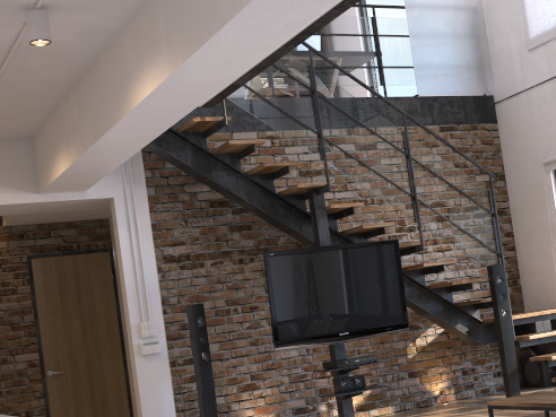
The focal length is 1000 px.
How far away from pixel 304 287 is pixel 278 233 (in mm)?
1121

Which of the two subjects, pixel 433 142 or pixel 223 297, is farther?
pixel 433 142

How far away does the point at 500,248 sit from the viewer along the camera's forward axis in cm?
856

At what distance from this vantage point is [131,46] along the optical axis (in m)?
5.56

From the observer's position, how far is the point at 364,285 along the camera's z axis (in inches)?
317

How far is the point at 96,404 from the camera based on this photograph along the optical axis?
976cm

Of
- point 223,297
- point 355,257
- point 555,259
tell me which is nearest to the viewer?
point 355,257

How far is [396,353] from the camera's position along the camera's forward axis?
9137 millimetres

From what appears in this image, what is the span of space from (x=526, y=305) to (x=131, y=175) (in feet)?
13.4

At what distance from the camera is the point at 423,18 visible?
32.0 ft

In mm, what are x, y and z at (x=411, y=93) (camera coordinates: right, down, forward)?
(1548, -1333, 11587)

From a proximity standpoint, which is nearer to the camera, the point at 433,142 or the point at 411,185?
the point at 411,185

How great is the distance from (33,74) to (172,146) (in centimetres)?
189

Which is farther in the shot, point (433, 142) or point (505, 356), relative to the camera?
point (433, 142)

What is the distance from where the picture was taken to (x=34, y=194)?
8112 millimetres

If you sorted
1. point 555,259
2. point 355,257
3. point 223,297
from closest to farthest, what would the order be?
point 355,257, point 223,297, point 555,259

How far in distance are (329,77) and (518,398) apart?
471 centimetres

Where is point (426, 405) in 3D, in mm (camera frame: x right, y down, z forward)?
(1379, 1833, 9179)

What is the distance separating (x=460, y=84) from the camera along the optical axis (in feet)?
32.2

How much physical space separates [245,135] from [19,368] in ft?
10.1

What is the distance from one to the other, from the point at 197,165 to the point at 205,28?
3667 millimetres

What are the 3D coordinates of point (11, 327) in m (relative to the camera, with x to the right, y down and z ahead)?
(-2.45, 1.11, 9.59)

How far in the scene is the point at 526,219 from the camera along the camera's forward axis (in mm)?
9682
